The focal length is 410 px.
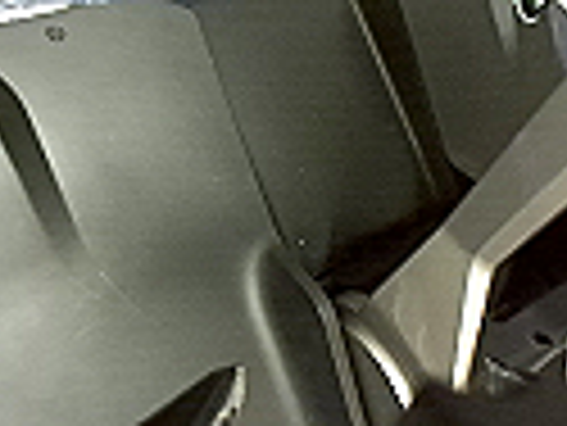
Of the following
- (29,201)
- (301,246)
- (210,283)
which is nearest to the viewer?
(29,201)

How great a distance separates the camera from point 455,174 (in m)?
0.409

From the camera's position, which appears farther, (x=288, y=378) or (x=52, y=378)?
(x=288, y=378)

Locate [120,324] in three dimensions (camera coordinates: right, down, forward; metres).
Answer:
(-0.105, 0.072, 0.263)

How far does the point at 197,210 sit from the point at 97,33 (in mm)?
132

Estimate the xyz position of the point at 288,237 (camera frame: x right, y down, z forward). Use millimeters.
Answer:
(4, 22, 349)

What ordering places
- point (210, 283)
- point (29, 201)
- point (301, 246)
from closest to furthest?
point (29, 201) < point (210, 283) < point (301, 246)

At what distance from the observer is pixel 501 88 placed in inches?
17.39

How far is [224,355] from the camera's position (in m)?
0.288

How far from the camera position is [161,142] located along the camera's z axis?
11.15 inches

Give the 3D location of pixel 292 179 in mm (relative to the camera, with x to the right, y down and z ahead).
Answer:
(8, -29, 353)

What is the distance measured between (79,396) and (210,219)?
0.139m

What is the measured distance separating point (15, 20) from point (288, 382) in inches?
11.81

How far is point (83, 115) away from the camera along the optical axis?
0.262 metres

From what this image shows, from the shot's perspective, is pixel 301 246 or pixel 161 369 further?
pixel 301 246

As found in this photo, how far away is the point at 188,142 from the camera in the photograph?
29.1 centimetres

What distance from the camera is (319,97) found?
367mm

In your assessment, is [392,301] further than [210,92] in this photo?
No

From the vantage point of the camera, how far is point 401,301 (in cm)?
24.5

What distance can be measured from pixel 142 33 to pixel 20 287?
182 mm

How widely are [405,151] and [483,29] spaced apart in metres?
0.171

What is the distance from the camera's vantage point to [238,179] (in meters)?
0.305

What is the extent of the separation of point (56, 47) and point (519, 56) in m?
0.466
